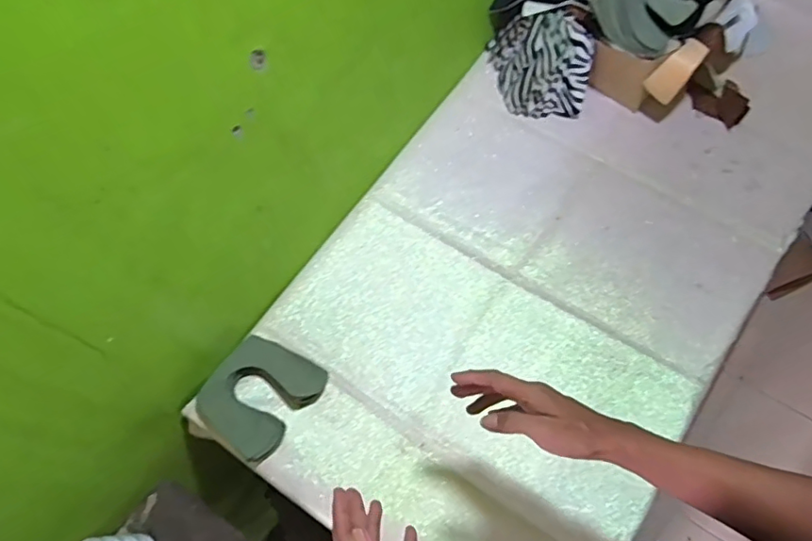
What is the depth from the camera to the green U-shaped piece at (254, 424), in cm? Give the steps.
Edges: (296, 353), (220, 443)
Physical size across the view ≈ 16.4 cm
Size in pixels = √((296 − 220)² + (443 − 353)²) = 118 px
Focal length ≈ 580 px
Depth = focal length × physical size ÷ size in pixels = 580 × 16.4 ÷ 118 = 80.6 cm
